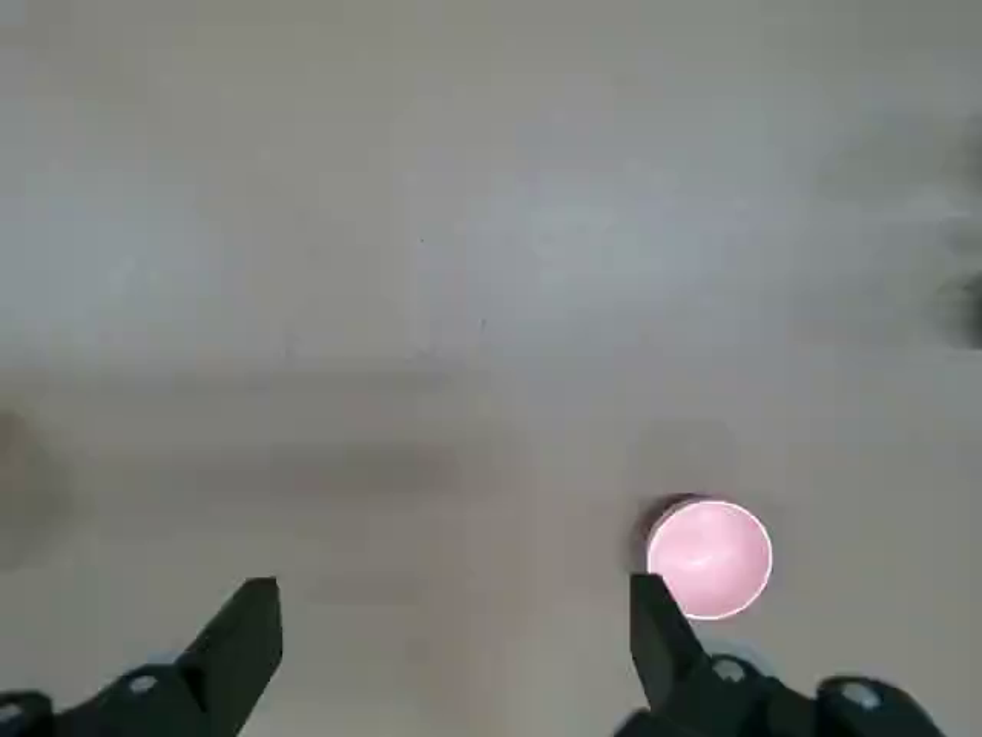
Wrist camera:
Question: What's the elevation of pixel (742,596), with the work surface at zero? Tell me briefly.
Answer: Relative to the work surface, the height of pixel (742,596) is 3.0 cm.

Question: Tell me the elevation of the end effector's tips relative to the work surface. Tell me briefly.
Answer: The tool tip's height over the work surface is 44.9 cm.

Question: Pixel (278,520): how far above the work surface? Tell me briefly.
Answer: Pixel (278,520) is 0.0 cm above the work surface.

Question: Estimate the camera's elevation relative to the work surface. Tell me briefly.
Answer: The lens's height over the work surface is 59.6 cm.

